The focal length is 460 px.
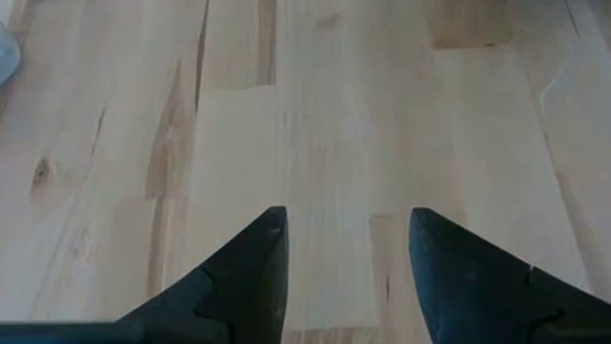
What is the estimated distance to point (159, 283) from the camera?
0.696 feet

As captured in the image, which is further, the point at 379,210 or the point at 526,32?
the point at 526,32

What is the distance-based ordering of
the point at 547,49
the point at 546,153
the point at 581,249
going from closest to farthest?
the point at 581,249
the point at 546,153
the point at 547,49

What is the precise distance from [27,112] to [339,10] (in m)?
0.192

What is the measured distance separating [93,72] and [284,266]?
0.231 metres

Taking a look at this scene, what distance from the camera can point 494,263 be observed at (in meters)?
0.076

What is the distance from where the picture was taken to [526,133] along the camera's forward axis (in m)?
0.222

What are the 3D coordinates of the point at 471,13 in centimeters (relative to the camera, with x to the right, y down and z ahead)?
(9.5, -9.1, 25.8)

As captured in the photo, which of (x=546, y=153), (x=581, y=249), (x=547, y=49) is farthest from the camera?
(x=547, y=49)

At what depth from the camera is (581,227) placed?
200 mm

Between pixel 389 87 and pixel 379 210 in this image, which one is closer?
pixel 379 210

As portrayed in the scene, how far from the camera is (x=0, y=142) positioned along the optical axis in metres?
0.259

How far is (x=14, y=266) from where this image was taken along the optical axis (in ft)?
0.736

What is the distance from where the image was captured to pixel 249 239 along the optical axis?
3.45 inches

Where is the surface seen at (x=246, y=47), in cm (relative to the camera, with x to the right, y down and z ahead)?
(-3.5, -7.3, 26.7)

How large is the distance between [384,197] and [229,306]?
0.161 metres

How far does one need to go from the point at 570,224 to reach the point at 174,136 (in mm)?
195

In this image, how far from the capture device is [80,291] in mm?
215

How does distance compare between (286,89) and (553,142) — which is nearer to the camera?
(553,142)

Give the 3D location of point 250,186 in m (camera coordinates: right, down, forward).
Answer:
(-0.027, 0.007, 0.228)

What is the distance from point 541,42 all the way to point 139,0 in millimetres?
245

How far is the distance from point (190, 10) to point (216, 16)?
19 millimetres

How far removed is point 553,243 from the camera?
7.81 inches
